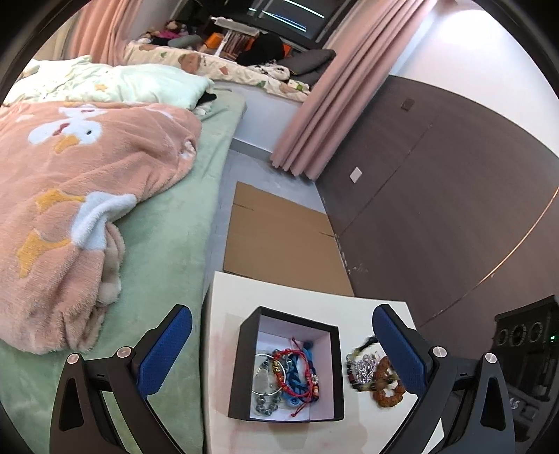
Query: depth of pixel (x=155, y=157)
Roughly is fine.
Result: Roughly 33 cm from the viewpoint.
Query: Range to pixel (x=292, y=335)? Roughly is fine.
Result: Pixel (x=292, y=335) sits about 25 cm away.
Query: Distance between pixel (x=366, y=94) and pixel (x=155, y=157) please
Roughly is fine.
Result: About 150 cm.
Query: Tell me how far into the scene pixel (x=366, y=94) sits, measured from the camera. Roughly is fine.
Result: It's 118 cm away.
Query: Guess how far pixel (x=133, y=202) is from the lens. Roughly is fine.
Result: Close to 24 cm.
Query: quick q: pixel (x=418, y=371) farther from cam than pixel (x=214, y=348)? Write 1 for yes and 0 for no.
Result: 0
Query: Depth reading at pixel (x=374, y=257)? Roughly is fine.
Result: Its depth is about 103 cm.
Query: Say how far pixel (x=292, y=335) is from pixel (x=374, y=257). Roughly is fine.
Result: roughly 91 cm
